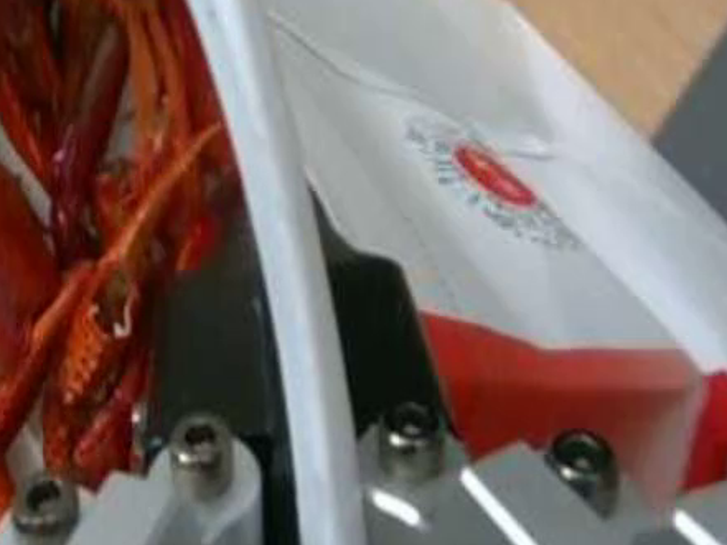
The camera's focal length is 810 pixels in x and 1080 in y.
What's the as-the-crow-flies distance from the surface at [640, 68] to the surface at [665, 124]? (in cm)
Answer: 2.5 cm
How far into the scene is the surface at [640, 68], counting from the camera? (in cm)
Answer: 41.3 cm
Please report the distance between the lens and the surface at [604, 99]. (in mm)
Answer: 410 mm
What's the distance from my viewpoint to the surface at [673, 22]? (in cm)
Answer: 40.4 cm
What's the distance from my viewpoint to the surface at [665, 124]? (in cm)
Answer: 40.2 cm
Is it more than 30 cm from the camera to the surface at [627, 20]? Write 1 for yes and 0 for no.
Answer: 1
